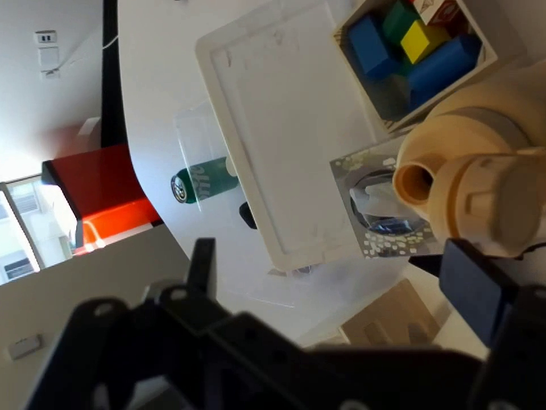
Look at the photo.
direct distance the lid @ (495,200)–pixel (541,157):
3.9 centimeters.
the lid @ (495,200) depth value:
18.9 centimeters.
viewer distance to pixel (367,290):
67.5 centimeters.
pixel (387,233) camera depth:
42.6 centimeters.
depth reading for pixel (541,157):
20.6 centimeters.
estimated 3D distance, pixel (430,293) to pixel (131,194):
392.9 centimeters.
